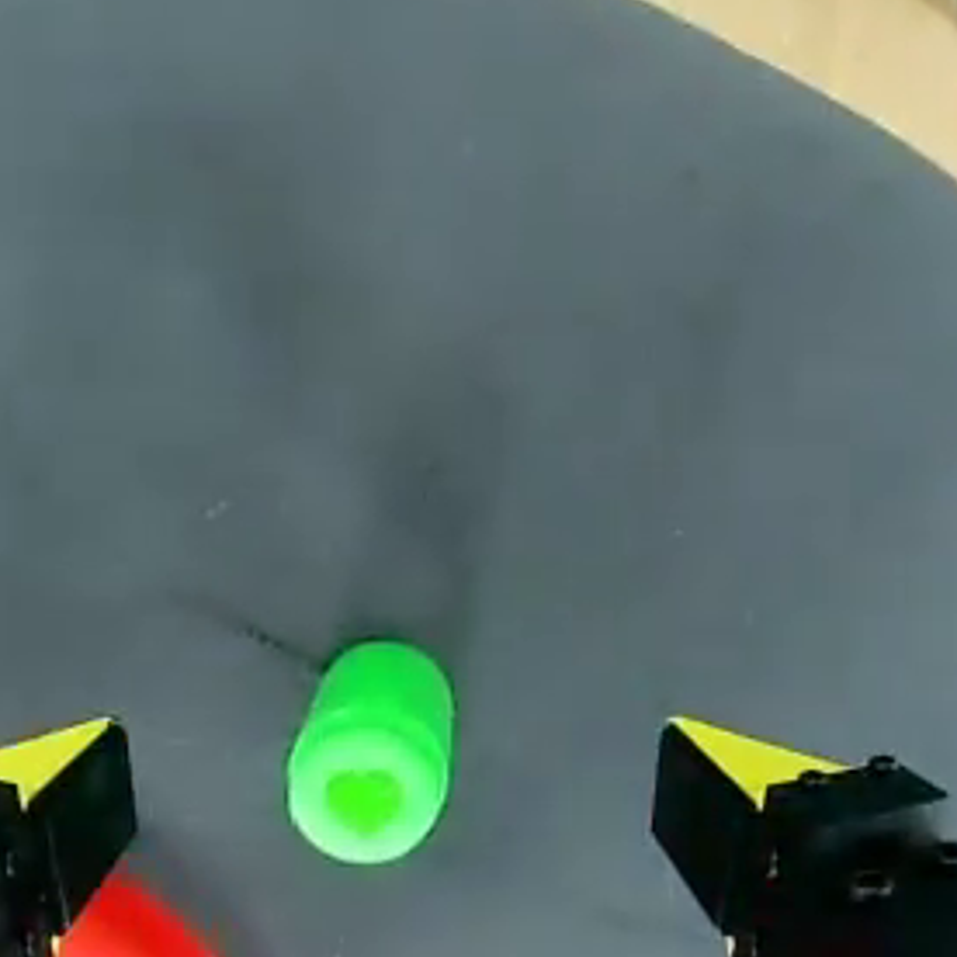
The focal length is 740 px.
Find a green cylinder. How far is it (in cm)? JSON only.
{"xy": [369, 750], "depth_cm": 10.0}
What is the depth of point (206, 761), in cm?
15.0
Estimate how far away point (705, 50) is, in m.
0.156
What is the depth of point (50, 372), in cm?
15.4
